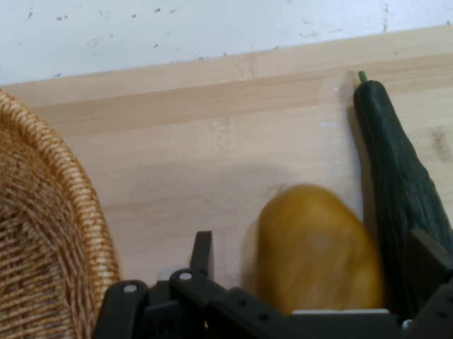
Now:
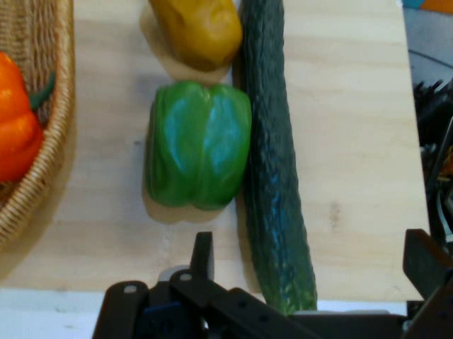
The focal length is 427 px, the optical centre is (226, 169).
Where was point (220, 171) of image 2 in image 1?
out of view
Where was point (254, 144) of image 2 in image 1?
out of view
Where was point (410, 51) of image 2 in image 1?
out of view
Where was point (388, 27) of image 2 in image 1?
out of view
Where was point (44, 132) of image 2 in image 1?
out of view
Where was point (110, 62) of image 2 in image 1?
out of view
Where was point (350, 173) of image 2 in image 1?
out of view
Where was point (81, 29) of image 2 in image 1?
hidden
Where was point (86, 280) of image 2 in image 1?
out of view
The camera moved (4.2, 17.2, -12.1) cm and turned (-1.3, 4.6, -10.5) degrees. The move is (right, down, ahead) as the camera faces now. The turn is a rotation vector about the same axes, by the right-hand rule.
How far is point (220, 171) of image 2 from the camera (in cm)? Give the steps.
In image 1: out of view, so can't triangulate
Estimated depth ≈ 26.4 cm
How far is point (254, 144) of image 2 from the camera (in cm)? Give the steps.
In image 1: out of view, so can't triangulate
Estimated depth ≈ 29.0 cm
